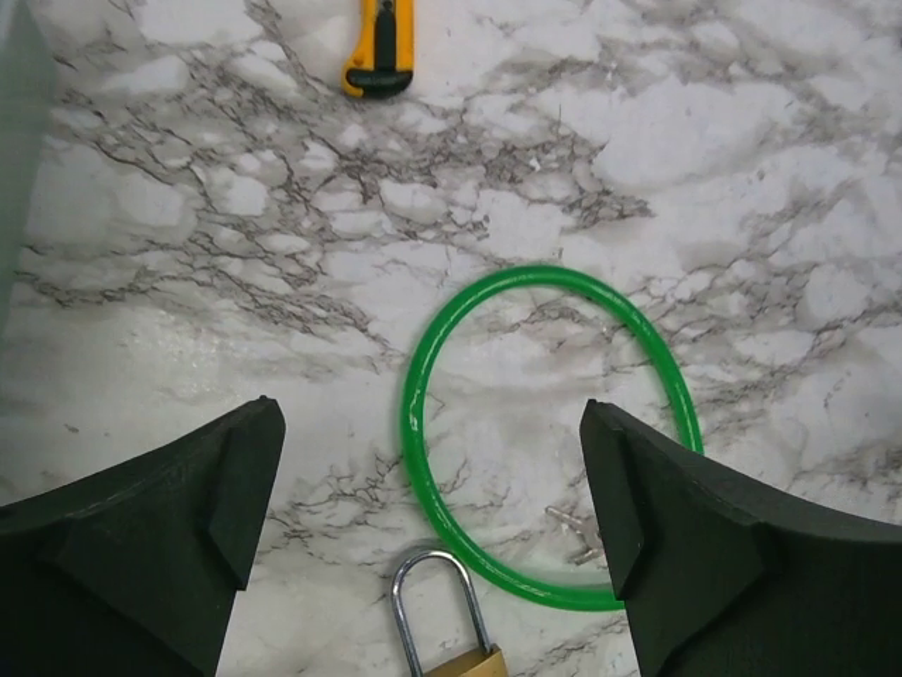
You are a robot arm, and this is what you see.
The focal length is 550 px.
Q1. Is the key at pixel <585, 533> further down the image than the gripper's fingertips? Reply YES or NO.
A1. YES

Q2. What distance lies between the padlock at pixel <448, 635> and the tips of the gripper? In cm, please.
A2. 21.8 centimetres

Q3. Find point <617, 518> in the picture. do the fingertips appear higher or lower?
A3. higher

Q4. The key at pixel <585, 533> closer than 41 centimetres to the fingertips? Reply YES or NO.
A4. YES

